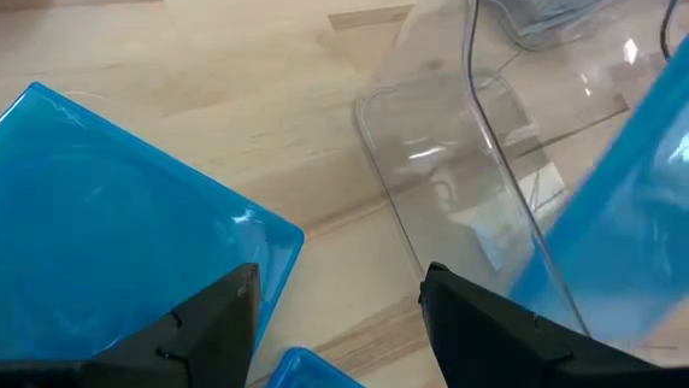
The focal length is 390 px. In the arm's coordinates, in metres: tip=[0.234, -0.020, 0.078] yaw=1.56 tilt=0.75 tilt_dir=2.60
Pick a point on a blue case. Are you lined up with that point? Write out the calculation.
Blue case: pixel (80, 231)
Spot straight below the gripper: (251, 299)
Error right in the picture ≈ -0.075 m
Error up in the picture ≈ 0.024 m
Picture right, in the arm's axes = (cos(yaw), sin(yaw)) = (cos(1.56), sin(1.56)) = (0.011, 1.000)
Picture up, in the arm's axes = (-sin(yaw), cos(yaw)) = (-1.000, 0.011)
Move = error right × picture right + error up × picture up = -0.075 × (0.011, 1.000) + 0.024 × (-1.000, 0.011) = (-0.025, -0.075) m
Target = tip + move = (0.234, -0.020) + (-0.025, -0.075) = (0.209, -0.095) m
Length of the move = √((-0.025)² + (-0.075)²) = 0.079 m
Lined up (within 0.02 m)? 0.079 ≥ 0.02, so no
